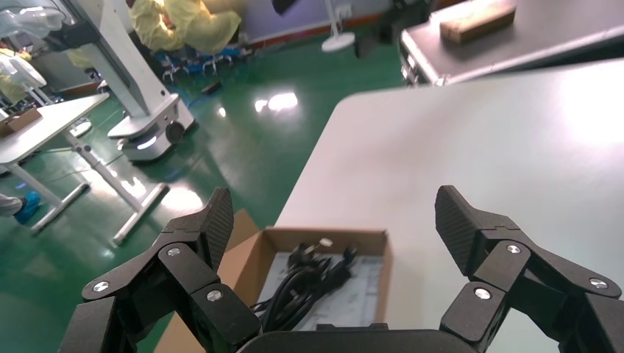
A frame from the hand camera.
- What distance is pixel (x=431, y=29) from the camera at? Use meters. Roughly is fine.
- 1.5 meters.
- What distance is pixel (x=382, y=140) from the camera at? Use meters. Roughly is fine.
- 0.6 meters.
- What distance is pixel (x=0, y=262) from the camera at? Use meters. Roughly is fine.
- 2.0 meters.
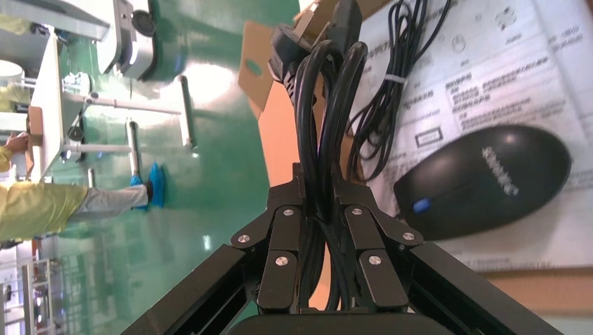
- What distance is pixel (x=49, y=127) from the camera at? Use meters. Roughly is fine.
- 1.5 meters.
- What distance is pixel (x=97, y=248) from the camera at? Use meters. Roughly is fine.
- 3.0 meters.
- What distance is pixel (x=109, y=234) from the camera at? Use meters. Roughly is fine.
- 2.8 meters.
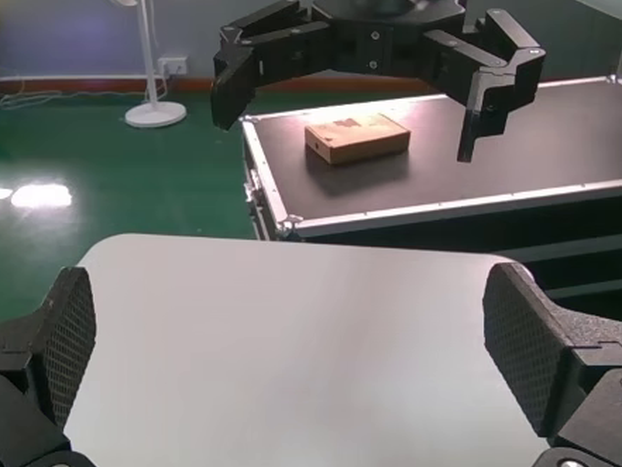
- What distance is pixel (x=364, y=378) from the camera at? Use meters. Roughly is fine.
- 0.6 meters.
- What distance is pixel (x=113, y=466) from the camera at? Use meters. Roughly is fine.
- 0.5 meters.
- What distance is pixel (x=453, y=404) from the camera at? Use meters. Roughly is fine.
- 0.6 meters.
